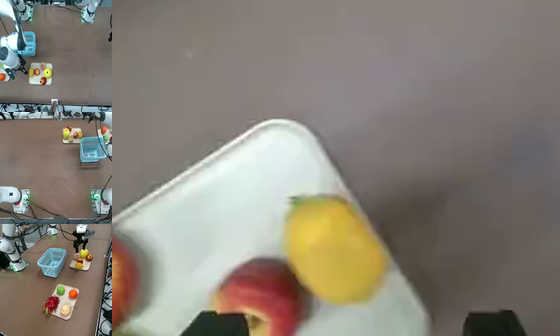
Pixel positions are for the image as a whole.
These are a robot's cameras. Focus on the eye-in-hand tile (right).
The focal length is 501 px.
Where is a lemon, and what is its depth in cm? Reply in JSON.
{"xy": [336, 250], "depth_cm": 34.6}
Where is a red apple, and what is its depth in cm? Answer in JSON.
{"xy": [259, 304], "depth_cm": 34.8}
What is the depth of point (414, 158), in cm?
40.0
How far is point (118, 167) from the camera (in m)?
0.39
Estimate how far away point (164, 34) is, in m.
0.39
